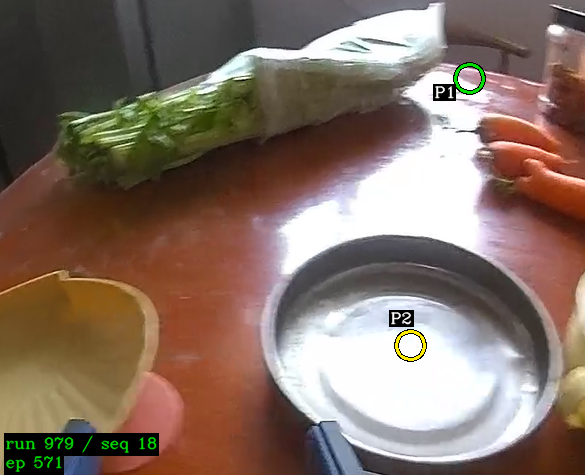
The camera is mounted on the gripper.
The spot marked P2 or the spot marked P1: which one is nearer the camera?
the spot marked P2
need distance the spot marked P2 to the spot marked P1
53.8 cm
